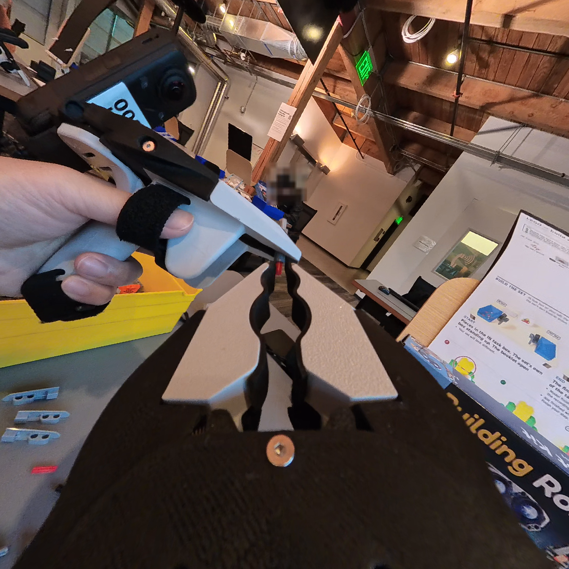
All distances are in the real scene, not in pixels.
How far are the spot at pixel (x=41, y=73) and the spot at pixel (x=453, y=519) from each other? 2442 mm
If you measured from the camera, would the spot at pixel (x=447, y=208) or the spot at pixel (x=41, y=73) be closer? The spot at pixel (x=41, y=73)
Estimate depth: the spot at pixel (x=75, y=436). 236 mm
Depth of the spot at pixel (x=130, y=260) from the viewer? 159 mm
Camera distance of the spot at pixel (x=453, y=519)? 41 mm
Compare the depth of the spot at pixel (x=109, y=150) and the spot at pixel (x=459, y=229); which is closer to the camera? The spot at pixel (x=109, y=150)
